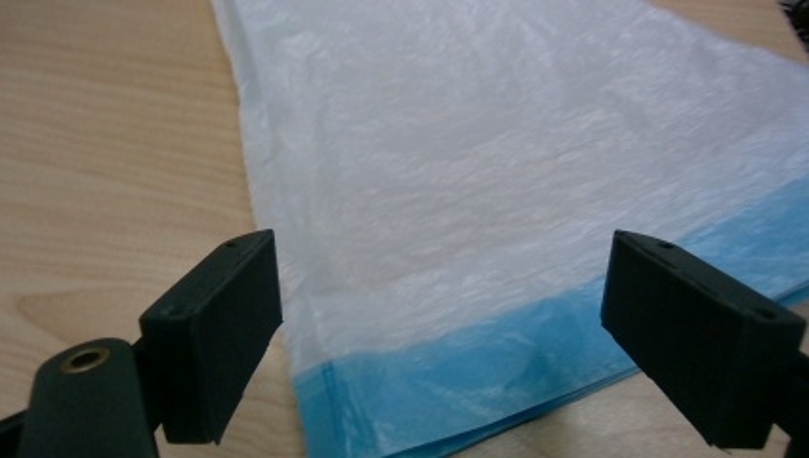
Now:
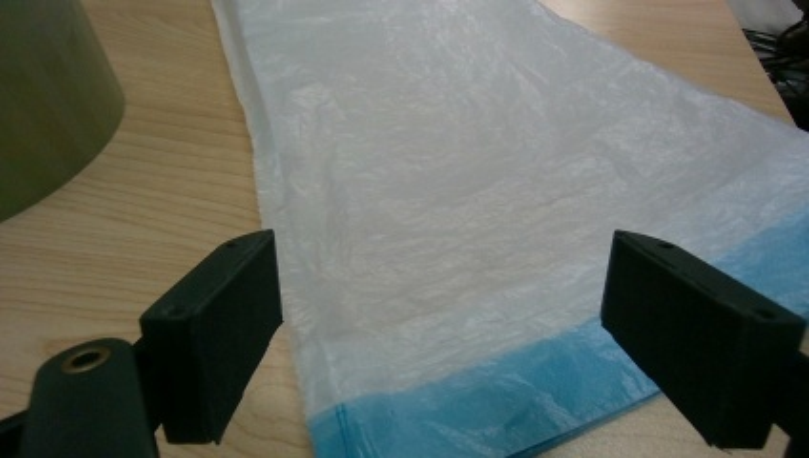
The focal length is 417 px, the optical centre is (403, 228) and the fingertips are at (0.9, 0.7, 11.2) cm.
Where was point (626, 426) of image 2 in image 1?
[633, 388]
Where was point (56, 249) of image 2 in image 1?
[29, 203]
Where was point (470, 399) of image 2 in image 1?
[467, 359]
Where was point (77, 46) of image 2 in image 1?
out of view
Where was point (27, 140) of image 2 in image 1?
out of view
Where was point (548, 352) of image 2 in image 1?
[551, 310]
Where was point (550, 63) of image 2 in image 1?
[559, 13]
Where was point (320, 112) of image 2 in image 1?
[311, 62]
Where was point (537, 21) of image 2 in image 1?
out of view
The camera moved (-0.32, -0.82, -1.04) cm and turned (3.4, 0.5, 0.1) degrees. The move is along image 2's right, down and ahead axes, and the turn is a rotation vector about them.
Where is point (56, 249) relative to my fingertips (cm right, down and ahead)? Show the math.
Match in image 1: (29, 203)
Lens distortion: small
With the camera's turn undone = (29, 203) rotated by (-3.4, -0.5, -0.1) degrees = (23, 228)
Disparity in x = 23 - 56 = -33 px
Pixels from centre = 23 - 403 = -380 px
Depth = (focal length × move right - pixels from centre × move ahead) / disparity = (417 × (-0.32) - (-380) × (-1.04)) / (-33) = (-133.44 - 395.2) / (-33) = -528.64 / (-33) = 16.0 cm
Right of the camera ≈ -13.5 cm
Down from the camera ≈ 0.8 cm
Offset = (right, down, depth) - fingertips = (-13.5, 0.8, 16.0) - (0.9, 0.7, 11.2) = (-14.4, 0.1, 4.8) cm
Would the fingertips close on that exact spot? no
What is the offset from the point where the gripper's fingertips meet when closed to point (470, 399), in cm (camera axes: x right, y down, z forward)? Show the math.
Match in image 1: (467, 359)
Lens distortion: small
With the camera's turn undone = (467, 359) rotated by (-3.4, -0.5, -0.1) degrees = (465, 386)
Disparity in y = 386 - 399 = -13 px
Pixels from centre = 386 - 228 = 158 px
Depth = (focal length × move down - pixels from centre × move ahead) / disparity = (417 × (-0.82) - 158 × (-1.04)) / (-13) = (-341.94 - (-164.32)) / (-13) = -177.62 / (-13) = 13.7 cm
Right of the camera = (x - centre x) × depth / focal length = (470 - 403) × 13.7 / 417 = 2.2 cm
Down from the camera = (y - centre y) × depth / focal length = (399 - 228) × 13.7 / 417 = 5.6 cm
Offset = (right, down, depth) - fingertips = (2.2, 5.6, 13.7) - (0.9, 0.7, 11.2) = (1.3, 4.9, 2.5) cm
Would the fingertips close on that exact spot? no
